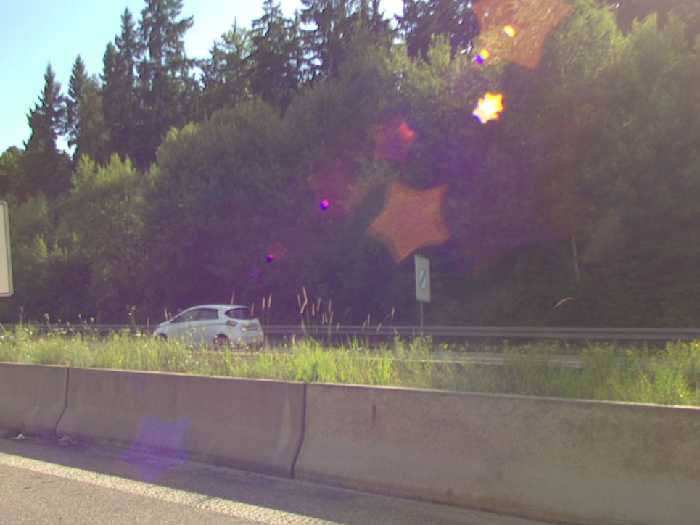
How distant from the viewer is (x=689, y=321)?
2537 centimetres

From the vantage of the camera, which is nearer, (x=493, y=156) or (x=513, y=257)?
(x=493, y=156)

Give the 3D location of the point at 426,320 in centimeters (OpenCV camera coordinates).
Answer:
(287, 225, 2974)

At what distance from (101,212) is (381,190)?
1798 cm

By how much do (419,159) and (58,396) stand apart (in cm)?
2174

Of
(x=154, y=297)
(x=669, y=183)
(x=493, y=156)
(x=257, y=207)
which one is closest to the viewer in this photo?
(x=669, y=183)

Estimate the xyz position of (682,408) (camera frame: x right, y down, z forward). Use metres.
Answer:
(2.12, 0.94, 5.23)

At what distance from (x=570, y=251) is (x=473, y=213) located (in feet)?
11.8

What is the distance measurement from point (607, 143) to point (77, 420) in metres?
21.2

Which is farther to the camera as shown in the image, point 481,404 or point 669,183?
point 669,183

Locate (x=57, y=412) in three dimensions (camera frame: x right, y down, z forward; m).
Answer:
(-3.57, 1.78, 8.36)

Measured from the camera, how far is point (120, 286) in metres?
42.3

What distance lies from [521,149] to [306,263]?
9351mm

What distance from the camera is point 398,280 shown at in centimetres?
3013

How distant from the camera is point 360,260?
30.3 m

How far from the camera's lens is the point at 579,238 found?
25693mm

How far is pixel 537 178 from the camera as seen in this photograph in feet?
89.8

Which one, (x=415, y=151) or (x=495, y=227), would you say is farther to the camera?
(x=415, y=151)

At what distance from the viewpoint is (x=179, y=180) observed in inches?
1408

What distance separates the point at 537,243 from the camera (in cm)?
2766

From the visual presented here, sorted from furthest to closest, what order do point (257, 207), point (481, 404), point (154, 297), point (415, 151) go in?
1. point (154, 297)
2. point (257, 207)
3. point (415, 151)
4. point (481, 404)

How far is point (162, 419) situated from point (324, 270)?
80.1ft

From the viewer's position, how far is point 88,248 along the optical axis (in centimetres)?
3934
